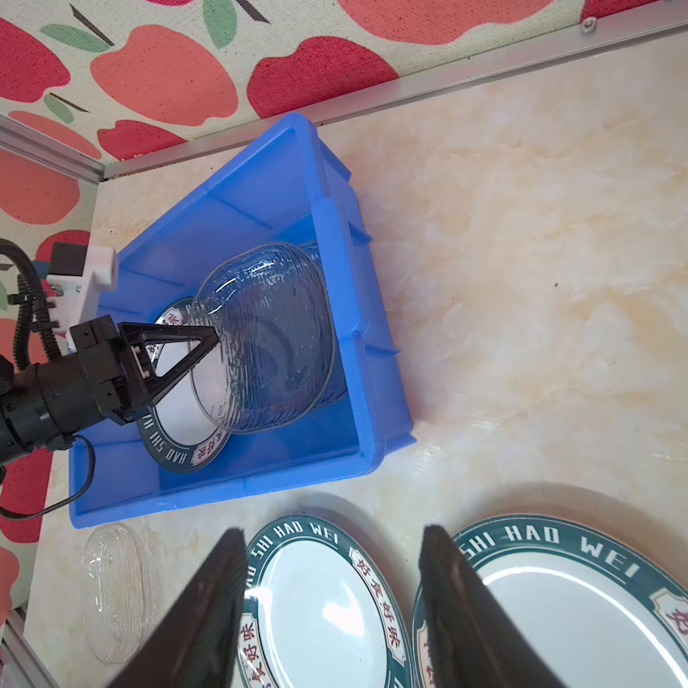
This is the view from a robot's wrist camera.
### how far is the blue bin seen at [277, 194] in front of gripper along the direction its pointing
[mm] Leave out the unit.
303

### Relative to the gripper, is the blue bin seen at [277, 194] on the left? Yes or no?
Yes.

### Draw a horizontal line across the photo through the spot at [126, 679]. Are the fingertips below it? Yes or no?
No.

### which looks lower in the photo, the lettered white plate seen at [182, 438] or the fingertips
The fingertips.

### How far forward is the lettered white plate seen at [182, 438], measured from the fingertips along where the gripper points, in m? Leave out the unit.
0.277

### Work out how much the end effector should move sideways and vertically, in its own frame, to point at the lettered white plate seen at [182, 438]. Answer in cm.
16.5 to the left, then 21.3 down

